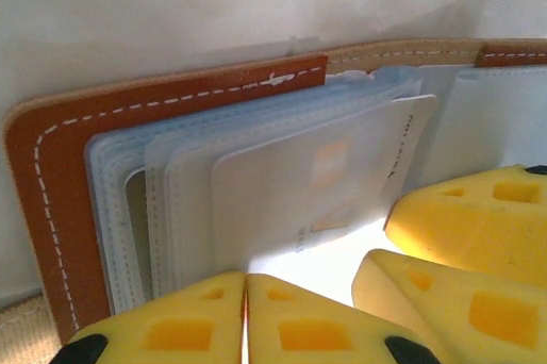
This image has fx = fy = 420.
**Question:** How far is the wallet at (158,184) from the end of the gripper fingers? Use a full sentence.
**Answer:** The straight-line distance between the gripper tips and the wallet at (158,184) is 3.9 cm.

